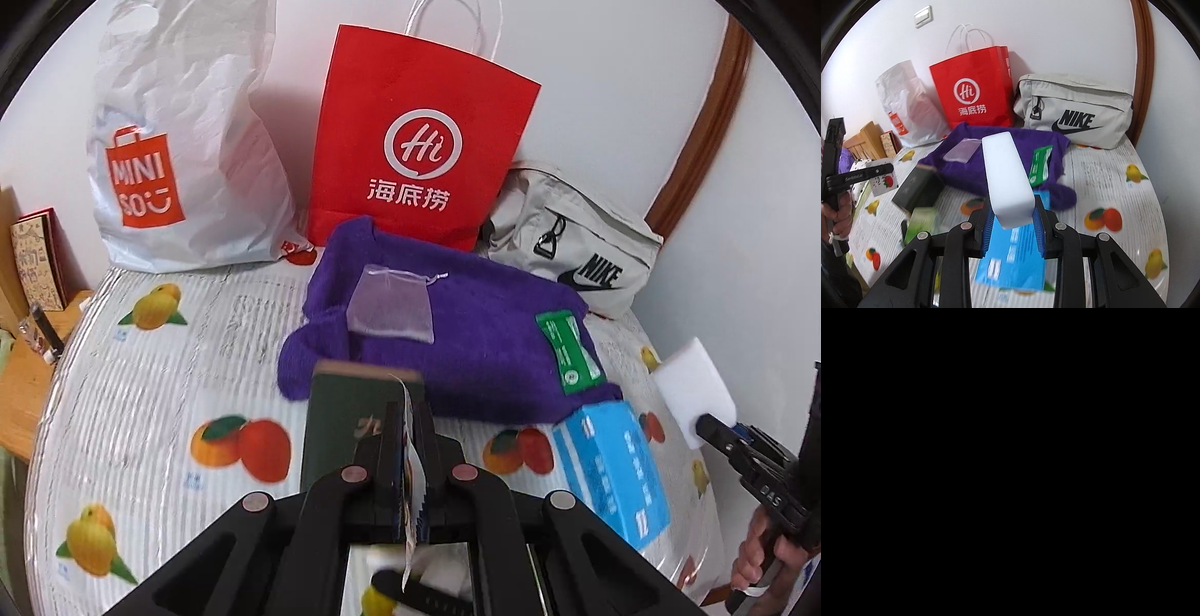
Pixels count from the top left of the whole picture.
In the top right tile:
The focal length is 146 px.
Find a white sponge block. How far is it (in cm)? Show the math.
Pixel: (1006, 175)
Opposite edges: (987, 185), (1027, 176)
Span in the image = √((1027 - 987)² + (185 - 176)²) = 41 px
Real span ≈ 3.1 cm
Distance from the camera = focal length · real span / span in the image = 146 · 3.1 / 41 = 11.0 cm
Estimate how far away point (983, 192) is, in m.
0.290
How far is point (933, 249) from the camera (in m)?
0.059
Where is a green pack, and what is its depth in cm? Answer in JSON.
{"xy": [921, 221], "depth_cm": 19.9}
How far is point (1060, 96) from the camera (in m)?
0.335
